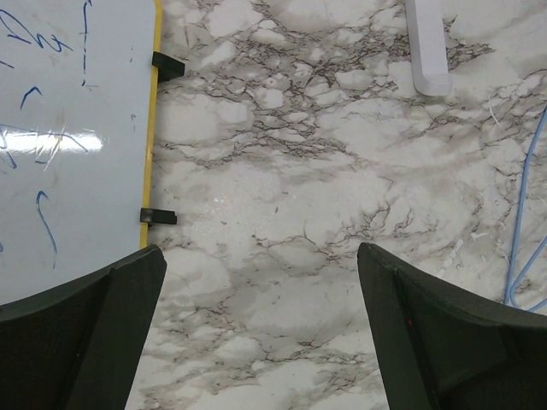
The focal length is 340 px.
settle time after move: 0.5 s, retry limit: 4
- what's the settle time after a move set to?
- 0.5 s
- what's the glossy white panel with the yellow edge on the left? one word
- whiteboard
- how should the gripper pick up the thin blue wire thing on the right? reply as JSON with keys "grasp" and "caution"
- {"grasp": "pinch across one strand of the wire", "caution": "close gently and don't scrape the surface under it"}
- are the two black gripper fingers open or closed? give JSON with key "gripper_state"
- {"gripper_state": "open"}
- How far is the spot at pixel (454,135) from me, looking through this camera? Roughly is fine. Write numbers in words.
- Thirty-six centimetres
